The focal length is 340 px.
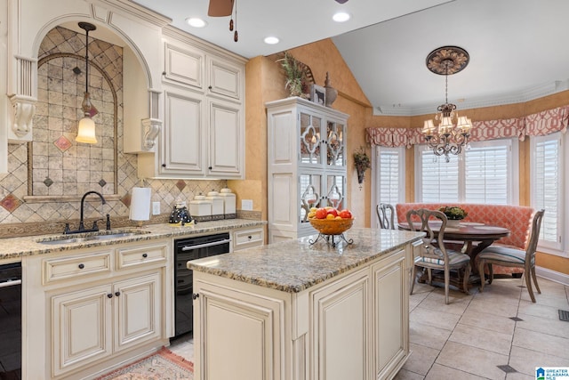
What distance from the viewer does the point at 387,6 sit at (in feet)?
9.14

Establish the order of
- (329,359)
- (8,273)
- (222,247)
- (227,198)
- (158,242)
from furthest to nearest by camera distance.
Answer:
(227,198) > (222,247) > (158,242) > (8,273) > (329,359)

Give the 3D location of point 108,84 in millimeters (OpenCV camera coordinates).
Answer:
(-1576, -945, 3012)

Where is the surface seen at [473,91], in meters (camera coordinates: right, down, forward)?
(3.02, -1.58, 5.39)

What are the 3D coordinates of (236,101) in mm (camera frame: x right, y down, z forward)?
(-544, -1018, 3859)

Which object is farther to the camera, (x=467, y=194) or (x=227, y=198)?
(x=467, y=194)

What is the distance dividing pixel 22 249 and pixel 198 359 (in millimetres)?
1283

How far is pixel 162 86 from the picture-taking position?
10.1ft

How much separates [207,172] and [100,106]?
1.13 m

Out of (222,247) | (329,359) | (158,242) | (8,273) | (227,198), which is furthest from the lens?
(227,198)

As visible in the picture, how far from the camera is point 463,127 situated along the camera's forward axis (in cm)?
441

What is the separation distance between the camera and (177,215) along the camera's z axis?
130 inches

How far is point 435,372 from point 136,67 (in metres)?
3.44

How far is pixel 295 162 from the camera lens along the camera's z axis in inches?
145

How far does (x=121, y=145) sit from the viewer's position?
3.08 m

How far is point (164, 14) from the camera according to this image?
292 centimetres

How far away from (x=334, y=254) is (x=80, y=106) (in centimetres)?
243

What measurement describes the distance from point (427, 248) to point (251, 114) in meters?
2.67

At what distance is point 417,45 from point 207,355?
15.7ft

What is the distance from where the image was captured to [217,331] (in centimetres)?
157

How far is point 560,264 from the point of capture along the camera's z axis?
466 centimetres

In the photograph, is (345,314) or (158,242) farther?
(158,242)

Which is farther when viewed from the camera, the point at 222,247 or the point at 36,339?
the point at 222,247
